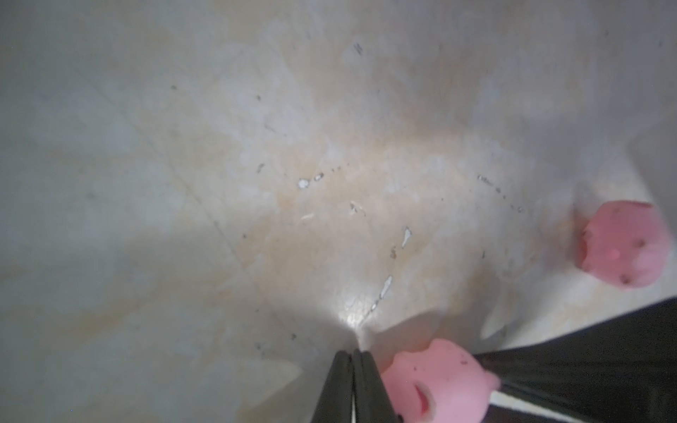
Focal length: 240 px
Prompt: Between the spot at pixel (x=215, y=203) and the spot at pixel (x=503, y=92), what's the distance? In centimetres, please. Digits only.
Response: 13.1

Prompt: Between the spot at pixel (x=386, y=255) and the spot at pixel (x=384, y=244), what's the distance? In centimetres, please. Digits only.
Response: 0.4

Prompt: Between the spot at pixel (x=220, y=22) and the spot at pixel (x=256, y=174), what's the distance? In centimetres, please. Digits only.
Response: 4.3

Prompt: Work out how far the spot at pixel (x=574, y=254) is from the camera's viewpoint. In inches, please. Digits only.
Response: 5.5

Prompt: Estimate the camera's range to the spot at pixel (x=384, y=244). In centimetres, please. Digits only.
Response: 9.5

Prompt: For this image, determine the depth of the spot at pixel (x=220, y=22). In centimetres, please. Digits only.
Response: 7.1

